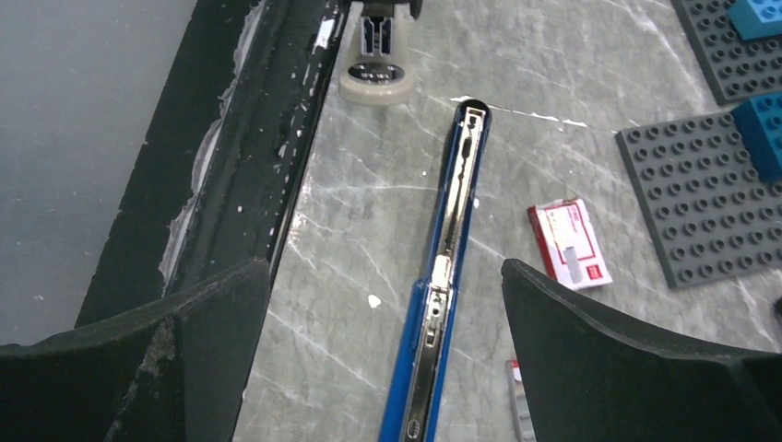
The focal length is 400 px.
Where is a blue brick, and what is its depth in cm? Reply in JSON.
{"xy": [758, 112], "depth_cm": 30.4}
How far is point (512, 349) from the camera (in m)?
0.281
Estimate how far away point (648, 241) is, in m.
0.305
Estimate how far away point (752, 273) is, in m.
0.302
